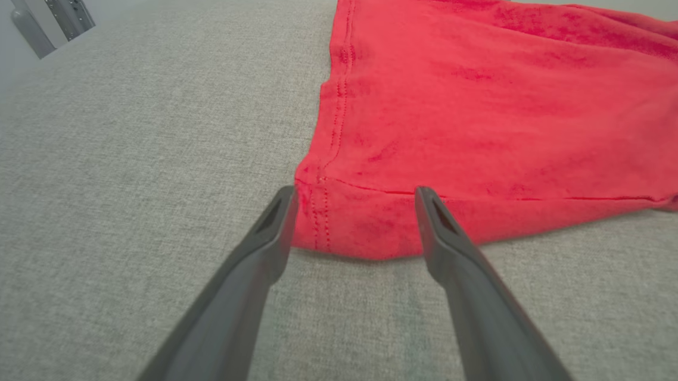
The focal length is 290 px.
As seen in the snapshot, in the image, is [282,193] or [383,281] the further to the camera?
[383,281]

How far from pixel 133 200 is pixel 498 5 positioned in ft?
1.03

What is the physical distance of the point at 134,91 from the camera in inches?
7.87

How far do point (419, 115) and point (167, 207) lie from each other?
0.467ft

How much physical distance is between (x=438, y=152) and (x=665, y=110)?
14.3 cm

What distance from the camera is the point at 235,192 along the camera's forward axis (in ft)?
0.49

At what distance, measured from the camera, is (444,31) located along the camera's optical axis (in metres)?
0.23

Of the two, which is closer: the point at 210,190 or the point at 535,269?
the point at 535,269

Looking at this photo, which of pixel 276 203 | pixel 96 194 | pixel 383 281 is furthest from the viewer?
pixel 96 194

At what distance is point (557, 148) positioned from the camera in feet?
0.47

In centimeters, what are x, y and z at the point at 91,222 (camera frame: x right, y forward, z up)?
(-11.9, 14.0, -1.5)

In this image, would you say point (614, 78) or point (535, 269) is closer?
point (535, 269)

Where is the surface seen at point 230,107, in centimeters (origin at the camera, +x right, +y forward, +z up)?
(-7.0, 18.7, 5.4)

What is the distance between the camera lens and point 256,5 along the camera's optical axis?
0.30 metres

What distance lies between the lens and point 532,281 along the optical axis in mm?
124

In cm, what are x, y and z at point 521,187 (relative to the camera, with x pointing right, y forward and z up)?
(8.6, 13.3, 0.1)

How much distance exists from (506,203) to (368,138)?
7.2 cm

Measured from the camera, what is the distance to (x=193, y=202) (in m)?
0.15

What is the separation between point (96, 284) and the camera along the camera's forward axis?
12.4 cm

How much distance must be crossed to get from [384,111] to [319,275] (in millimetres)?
96

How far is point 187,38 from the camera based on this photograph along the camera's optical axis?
250 mm

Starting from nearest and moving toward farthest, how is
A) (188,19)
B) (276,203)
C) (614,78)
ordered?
(276,203)
(614,78)
(188,19)

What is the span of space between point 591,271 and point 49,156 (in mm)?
289
